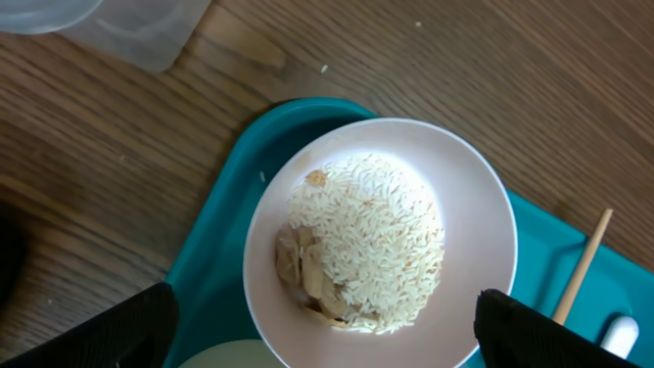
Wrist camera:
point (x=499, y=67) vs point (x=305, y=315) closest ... point (x=305, y=315)
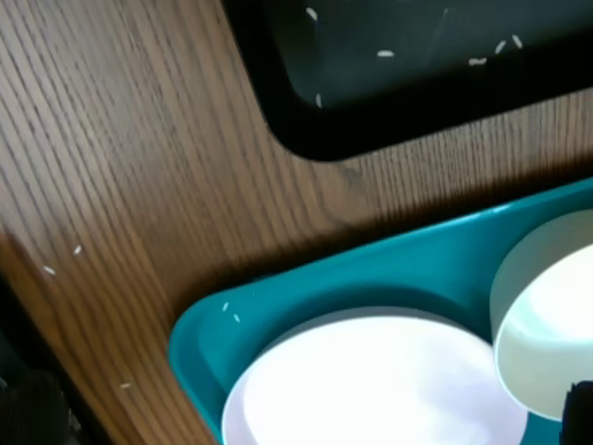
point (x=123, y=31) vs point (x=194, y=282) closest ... point (x=123, y=31)
